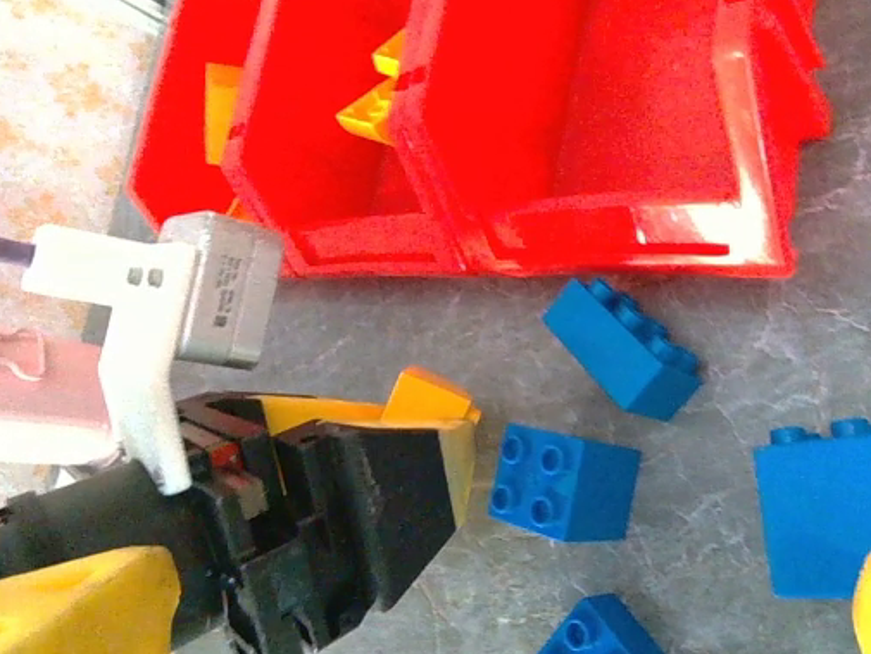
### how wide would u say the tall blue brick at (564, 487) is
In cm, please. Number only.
3.1

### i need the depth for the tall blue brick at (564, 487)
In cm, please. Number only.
20.8

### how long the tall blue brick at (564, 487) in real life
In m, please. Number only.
0.048

